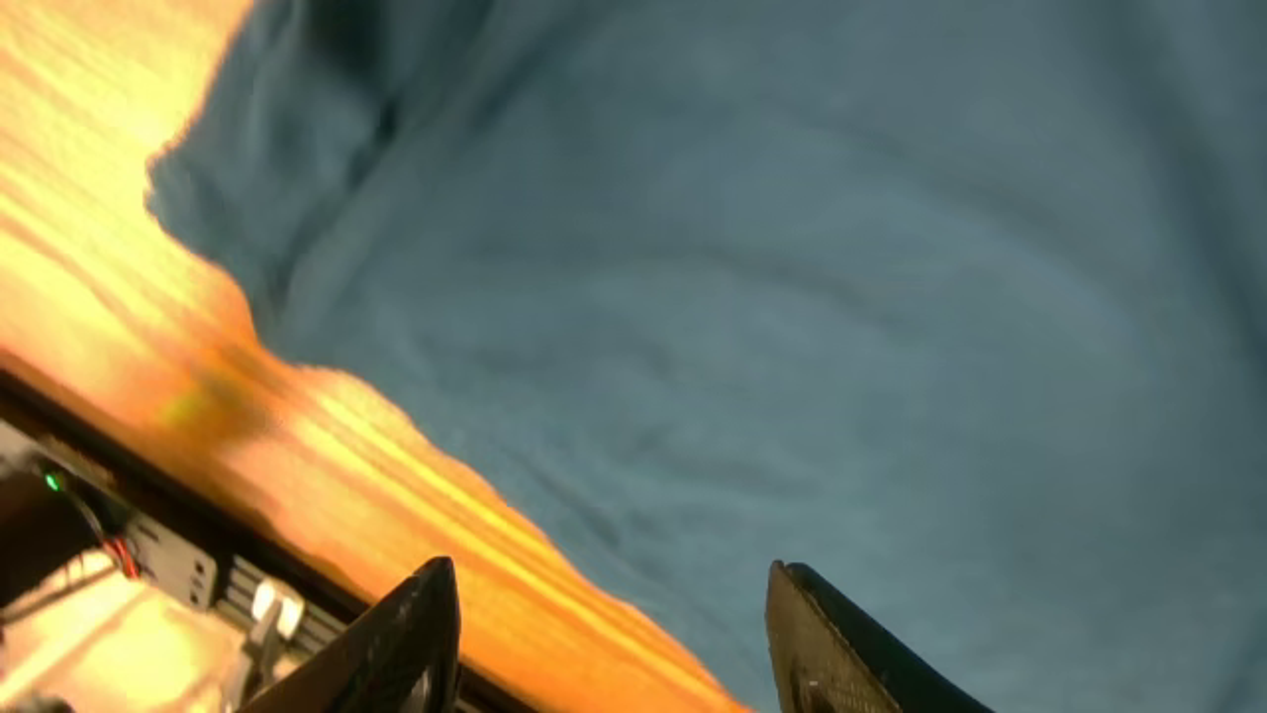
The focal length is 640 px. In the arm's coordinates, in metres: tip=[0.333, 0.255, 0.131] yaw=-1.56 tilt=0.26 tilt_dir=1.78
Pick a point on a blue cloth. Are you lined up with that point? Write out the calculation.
Blue cloth: at (788, 270)
Going straight down, the gripper lands at: (736, 270)
Error right in the image ≈ 0.016 m
Error up in the image ≈ 0.002 m
Image right, in the arm's axes = (cos(yaw), sin(yaw)) = (cos(-1.56), sin(-1.56)) = (0.011, -1.000)
Image up, in the arm's axes = (-sin(yaw), cos(yaw)) = (1.000, 0.011)
Move = error right * image right + error up * image up = 0.016 * (0.011, -1.000) + 0.002 * (1.000, 0.011) = (0.002, -0.016) m
Goal = tip + move = (0.333, 0.255) + (0.002, -0.016) = (0.335, 0.239) m
Length of the move = sqrt(0.002^2 + (-0.016)^2) = 0.016 m
Lined up (within 0.02 m)? 0.016 < 0.02, so yes
